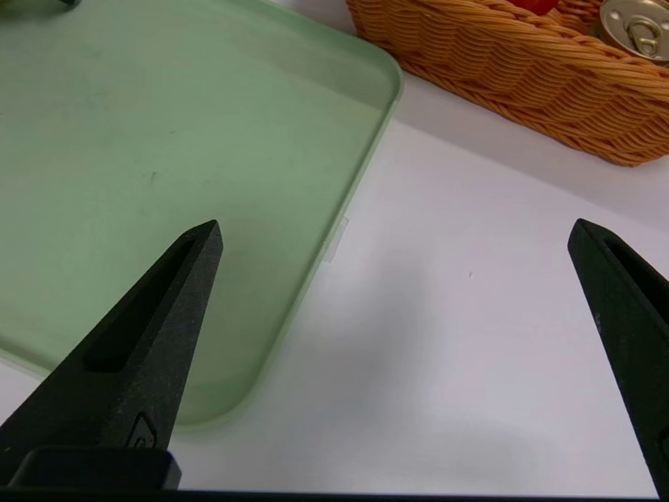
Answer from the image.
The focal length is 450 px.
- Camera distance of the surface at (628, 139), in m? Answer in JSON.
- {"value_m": 0.280}
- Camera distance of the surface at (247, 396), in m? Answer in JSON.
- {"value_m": 0.218}
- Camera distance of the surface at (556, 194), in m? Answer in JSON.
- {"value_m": 0.293}
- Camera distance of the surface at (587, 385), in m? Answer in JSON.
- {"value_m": 0.238}
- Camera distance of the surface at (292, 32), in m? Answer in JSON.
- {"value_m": 0.324}
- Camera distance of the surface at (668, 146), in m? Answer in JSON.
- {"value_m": 0.269}
